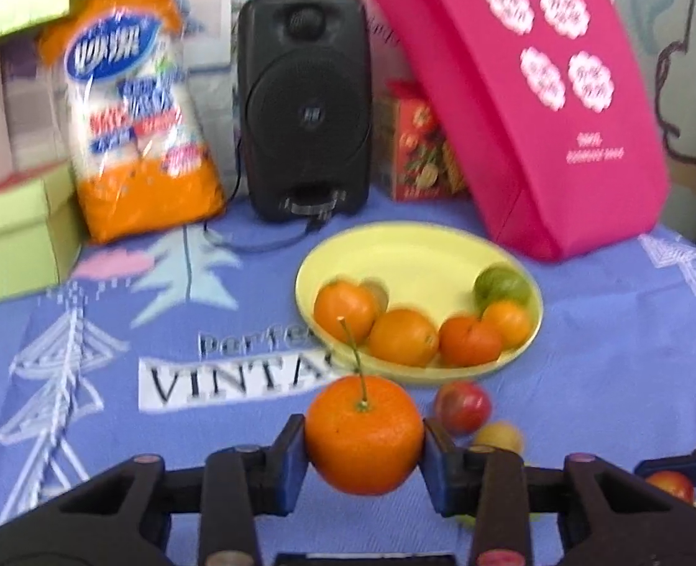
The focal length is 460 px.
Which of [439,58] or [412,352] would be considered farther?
[439,58]

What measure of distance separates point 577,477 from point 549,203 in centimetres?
34.4

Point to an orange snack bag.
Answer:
(135, 111)

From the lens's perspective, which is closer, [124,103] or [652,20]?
[124,103]

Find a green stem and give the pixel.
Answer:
(360, 371)

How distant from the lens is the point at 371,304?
0.28 metres

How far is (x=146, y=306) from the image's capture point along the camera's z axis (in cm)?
32.1

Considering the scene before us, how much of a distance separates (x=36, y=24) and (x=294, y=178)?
0.968 ft

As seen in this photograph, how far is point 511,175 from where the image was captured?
0.39 m

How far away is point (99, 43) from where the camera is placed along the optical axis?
1.111 ft

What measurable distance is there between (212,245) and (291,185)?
0.09 metres

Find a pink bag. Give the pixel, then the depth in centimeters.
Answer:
(526, 86), 39.4 centimeters

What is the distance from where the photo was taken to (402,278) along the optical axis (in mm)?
361

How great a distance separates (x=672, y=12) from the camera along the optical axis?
58.7 cm

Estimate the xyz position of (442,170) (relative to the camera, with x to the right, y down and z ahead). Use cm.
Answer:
(9.9, -12.0, 47.6)

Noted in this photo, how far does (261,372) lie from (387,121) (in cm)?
30.9

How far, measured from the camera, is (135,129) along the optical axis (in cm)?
38.2

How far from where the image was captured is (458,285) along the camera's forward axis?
0.36m

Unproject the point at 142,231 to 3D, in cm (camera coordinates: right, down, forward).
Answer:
(-19.6, -5.2, 41.2)

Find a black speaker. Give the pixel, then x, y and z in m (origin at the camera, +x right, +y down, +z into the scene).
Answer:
[306, 104], at (-0.037, -0.158, 0.390)

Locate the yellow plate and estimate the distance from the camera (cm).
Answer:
(408, 252), 39.4 cm

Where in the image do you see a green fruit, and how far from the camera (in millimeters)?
(502, 288), 310 millimeters

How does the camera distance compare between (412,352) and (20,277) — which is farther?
(20,277)
